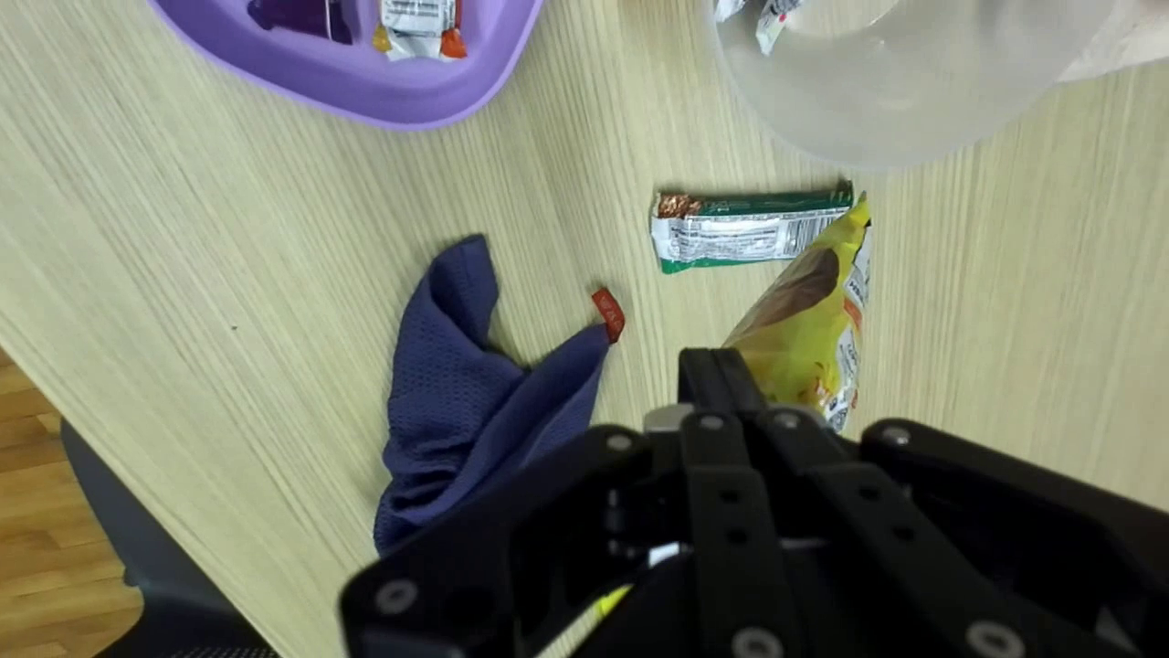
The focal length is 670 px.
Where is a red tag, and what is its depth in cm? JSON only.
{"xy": [603, 298], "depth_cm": 44.2}
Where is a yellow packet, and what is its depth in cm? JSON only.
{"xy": [793, 339], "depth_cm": 17.8}
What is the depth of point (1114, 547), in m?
0.092
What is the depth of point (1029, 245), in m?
0.483
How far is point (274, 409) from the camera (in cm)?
46.9
